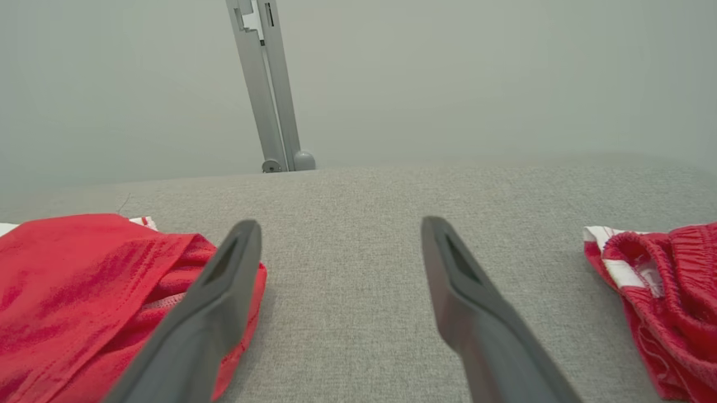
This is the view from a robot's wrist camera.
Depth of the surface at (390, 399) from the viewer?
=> 214 millimetres
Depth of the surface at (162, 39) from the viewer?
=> 641 millimetres
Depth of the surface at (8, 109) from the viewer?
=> 709 millimetres
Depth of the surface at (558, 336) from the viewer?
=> 240 millimetres
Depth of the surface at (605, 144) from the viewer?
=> 735 millimetres
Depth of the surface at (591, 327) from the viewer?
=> 244 millimetres
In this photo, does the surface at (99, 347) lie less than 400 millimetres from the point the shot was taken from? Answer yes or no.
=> yes
